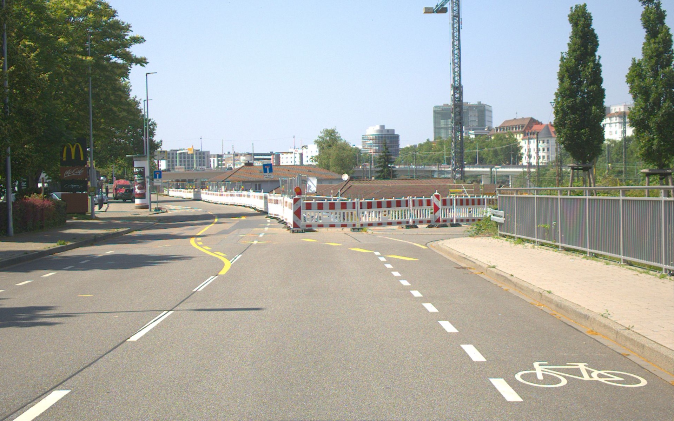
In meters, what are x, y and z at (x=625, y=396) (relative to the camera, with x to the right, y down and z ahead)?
(2.15, 1.40, 8.89)

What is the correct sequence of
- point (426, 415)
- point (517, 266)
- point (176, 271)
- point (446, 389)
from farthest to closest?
point (176, 271), point (517, 266), point (446, 389), point (426, 415)

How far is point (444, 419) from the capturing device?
26.3ft

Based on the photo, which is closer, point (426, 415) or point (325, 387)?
point (426, 415)

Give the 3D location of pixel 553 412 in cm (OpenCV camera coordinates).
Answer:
(151, 141, 828)

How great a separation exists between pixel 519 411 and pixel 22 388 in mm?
3818

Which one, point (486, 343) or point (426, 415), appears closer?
point (426, 415)

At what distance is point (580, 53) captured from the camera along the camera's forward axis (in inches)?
1263

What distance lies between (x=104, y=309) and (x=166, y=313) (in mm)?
1134

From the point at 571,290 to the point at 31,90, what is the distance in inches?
1202

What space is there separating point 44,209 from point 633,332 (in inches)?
1376

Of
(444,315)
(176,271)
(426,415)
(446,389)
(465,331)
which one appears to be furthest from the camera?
(176,271)

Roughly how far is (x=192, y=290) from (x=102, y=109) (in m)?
50.4

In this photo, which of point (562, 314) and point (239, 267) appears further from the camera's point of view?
point (239, 267)

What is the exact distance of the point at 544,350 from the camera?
11395 millimetres

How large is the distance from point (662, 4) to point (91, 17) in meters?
45.9

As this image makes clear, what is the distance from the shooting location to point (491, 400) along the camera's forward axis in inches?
346

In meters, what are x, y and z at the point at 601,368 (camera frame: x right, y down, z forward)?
(2.26, 1.37, 10.18)

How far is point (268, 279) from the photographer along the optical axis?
2036 cm

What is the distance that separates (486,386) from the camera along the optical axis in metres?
9.28

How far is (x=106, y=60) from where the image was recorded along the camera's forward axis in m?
64.6

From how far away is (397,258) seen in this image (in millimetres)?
25099

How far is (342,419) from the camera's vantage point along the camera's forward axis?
7966mm
